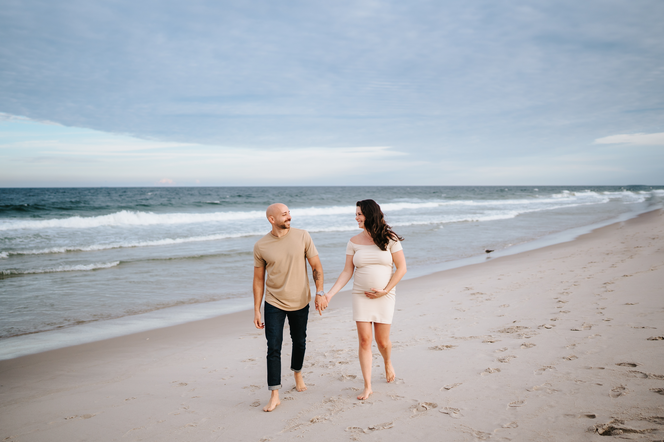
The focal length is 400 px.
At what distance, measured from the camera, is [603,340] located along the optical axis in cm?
440

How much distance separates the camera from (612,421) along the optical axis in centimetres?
284

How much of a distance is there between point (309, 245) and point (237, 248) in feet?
39.0

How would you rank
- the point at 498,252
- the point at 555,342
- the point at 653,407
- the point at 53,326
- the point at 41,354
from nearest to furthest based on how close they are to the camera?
1. the point at 653,407
2. the point at 555,342
3. the point at 41,354
4. the point at 53,326
5. the point at 498,252

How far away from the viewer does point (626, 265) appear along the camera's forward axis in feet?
28.9

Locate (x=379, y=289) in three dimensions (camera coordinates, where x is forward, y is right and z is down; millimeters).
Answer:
(3597, 432, 619)

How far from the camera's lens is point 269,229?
22.8 m

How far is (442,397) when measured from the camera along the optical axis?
352cm

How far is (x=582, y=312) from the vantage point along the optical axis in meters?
5.59

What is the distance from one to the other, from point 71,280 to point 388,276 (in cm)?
940

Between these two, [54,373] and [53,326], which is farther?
[53,326]

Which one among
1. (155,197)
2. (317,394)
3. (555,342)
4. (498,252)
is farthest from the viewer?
(155,197)

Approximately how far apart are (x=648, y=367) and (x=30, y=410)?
5.84m

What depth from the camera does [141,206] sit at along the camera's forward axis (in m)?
37.3

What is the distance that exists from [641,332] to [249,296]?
264 inches

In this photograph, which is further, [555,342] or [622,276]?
[622,276]

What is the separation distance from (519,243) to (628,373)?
505 inches

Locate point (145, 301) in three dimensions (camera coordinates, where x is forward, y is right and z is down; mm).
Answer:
(8179, -3848, 1673)

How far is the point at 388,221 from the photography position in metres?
25.3

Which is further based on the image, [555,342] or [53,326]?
[53,326]

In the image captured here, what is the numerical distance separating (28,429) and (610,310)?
22.4 ft

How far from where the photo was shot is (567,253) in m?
11.7

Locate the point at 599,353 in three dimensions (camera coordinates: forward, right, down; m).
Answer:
(4.08, 2.72, 1.35)
